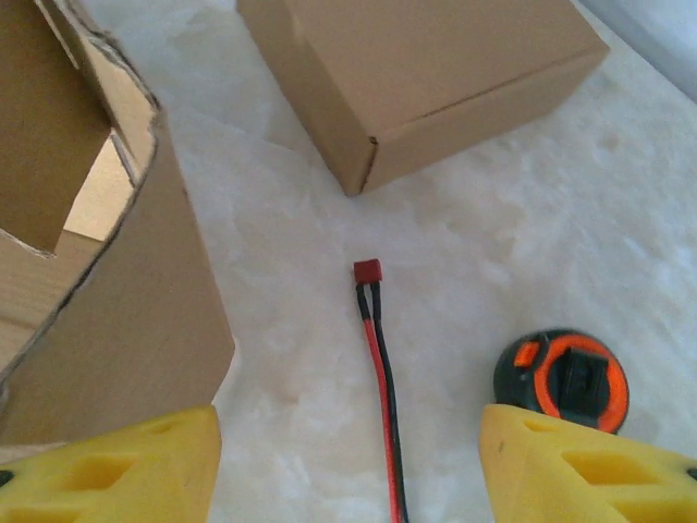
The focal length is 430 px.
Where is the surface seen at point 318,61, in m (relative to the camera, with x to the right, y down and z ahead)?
(-0.015, -0.100, 0.207)

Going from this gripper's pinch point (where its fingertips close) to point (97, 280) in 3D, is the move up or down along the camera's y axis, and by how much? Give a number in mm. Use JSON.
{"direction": "up", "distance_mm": 33}

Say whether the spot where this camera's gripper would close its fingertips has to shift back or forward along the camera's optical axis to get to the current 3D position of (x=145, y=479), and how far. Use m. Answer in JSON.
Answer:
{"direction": "back", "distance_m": 0.031}

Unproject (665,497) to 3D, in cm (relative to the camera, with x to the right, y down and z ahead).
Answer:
(4.4, 3.2, 5.8)

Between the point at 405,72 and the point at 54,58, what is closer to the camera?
the point at 54,58

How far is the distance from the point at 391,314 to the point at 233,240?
0.091 metres

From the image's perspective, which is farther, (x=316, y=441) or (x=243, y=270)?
(x=243, y=270)

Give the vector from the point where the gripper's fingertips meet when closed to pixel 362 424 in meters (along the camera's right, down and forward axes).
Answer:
(0.006, 0.040, 0.111)

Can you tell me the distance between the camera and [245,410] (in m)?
0.199

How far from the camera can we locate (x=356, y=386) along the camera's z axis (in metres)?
0.209

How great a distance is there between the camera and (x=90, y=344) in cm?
7.1

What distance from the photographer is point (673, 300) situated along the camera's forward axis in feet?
0.818

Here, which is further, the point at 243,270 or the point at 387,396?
the point at 243,270

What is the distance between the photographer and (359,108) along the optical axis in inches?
7.84

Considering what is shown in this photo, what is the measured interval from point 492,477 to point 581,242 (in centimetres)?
20.5

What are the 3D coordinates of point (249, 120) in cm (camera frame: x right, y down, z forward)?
(-5.7, -8.4, 24.8)

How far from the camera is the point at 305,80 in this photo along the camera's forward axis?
226mm

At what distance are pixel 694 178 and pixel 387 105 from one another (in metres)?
0.226

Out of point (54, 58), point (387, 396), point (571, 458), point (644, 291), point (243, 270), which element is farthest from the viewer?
point (644, 291)

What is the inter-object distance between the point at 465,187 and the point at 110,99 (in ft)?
0.648

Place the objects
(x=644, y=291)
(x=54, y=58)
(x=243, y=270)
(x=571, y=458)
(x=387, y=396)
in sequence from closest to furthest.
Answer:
(x=571, y=458) → (x=54, y=58) → (x=387, y=396) → (x=243, y=270) → (x=644, y=291)

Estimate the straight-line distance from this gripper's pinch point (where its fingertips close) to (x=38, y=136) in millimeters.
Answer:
103

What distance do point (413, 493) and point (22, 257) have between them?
0.715 ft

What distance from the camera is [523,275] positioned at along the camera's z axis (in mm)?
241

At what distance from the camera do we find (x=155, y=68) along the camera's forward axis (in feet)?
0.819

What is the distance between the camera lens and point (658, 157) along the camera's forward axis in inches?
11.11

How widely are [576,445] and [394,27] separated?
0.691 ft
